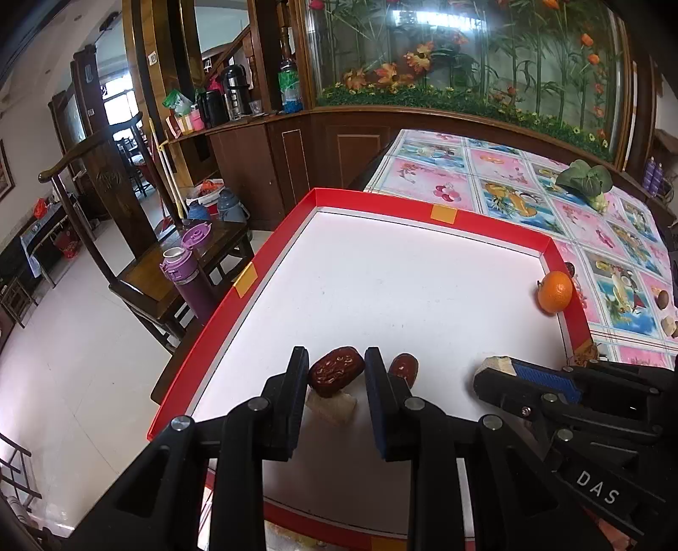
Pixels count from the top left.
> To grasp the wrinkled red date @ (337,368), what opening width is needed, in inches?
0.7 in
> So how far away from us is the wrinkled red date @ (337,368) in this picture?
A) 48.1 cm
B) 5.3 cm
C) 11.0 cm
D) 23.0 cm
C
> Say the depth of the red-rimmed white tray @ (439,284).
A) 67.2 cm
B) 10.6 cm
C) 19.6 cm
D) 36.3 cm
C
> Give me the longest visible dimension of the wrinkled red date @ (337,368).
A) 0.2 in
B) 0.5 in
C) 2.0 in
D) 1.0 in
D
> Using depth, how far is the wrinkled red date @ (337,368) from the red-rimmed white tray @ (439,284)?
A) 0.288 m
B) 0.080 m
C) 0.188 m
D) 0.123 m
D
